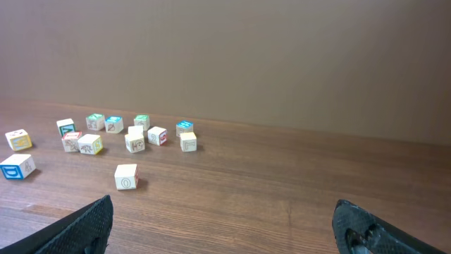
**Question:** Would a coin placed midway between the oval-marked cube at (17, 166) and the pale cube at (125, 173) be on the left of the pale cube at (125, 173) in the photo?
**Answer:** yes

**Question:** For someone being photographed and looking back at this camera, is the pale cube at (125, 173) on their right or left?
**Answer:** right

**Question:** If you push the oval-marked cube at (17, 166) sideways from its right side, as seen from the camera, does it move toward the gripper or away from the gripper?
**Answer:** away from the gripper

